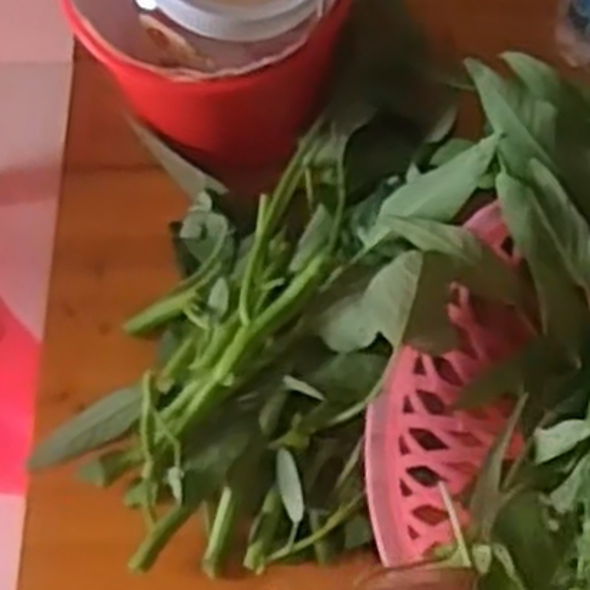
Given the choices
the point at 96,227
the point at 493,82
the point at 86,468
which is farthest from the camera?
the point at 96,227

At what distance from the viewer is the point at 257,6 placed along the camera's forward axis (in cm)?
44.7

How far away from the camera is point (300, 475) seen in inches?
18.62

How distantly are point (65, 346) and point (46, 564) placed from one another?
0.101m

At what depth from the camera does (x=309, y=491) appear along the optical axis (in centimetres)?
47.9

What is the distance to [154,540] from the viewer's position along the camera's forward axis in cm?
48.1

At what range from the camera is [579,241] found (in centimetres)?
45.0

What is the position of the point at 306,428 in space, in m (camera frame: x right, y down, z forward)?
(0.006, 0.059, 0.475)

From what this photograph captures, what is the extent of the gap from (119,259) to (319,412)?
0.139 m

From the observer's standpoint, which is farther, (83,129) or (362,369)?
(83,129)

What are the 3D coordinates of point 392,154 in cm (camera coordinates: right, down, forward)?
(4.8, -7.0, 52.0)

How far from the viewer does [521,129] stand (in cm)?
44.1

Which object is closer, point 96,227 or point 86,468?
point 86,468

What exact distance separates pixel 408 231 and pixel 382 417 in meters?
0.082

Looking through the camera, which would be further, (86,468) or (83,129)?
(83,129)

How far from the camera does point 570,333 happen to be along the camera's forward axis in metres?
0.447

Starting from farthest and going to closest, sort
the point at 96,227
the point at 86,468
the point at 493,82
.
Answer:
the point at 96,227
the point at 86,468
the point at 493,82

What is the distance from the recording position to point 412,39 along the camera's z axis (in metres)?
0.541

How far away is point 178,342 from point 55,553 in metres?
0.108

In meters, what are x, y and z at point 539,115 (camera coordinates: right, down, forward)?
(0.104, -0.077, 0.440)

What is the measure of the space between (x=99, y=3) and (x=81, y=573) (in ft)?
0.845

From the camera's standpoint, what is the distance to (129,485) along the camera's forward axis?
497 mm

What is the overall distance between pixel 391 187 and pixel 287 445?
12.9 centimetres
